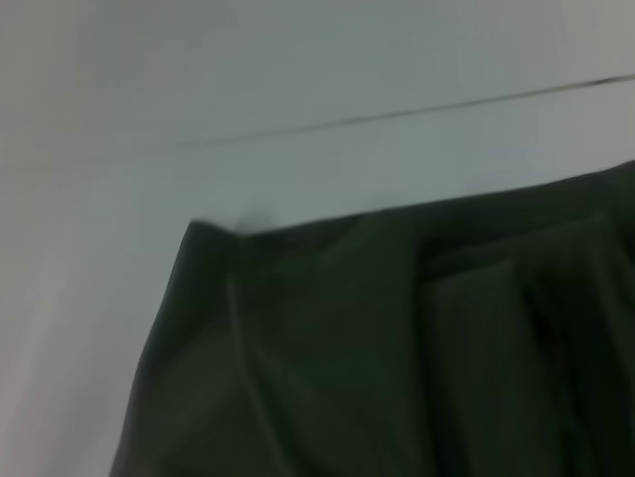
[request] What's the camera depth reading for point (587, 444)? Tell me briefly.
[reply] The camera is separated from point (587, 444) by 284 mm.
[request] Point (345, 213) — depth? Tell me briefly.
[reply] Point (345, 213) lies at roughly 409 mm from the camera.
[request] How far does point (572, 256) lie from the point of view of this shot? Tell me briefly.
[reply] The estimated depth of point (572, 256) from the camera is 315 mm.
[request] Measured from the camera, is point (586, 420) farther than point (14, 84)? (yes/no)
[reply] No
[request] Between point (257, 5) and point (433, 54), what's closest to the camera? Tell me briefly.
[reply] For point (257, 5) versus point (433, 54), closer to the camera is point (433, 54).
